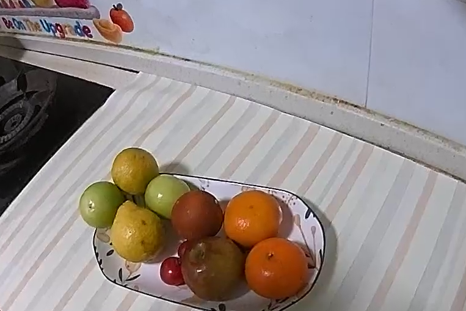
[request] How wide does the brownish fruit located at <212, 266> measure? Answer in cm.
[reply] 6.0 centimetres
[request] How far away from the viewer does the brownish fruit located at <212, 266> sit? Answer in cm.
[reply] 35.0 centimetres
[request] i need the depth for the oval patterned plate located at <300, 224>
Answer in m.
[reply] 0.414 metres
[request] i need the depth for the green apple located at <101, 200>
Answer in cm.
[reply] 39.1 centimetres
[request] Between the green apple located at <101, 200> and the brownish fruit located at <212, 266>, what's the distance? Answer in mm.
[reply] 153 millimetres
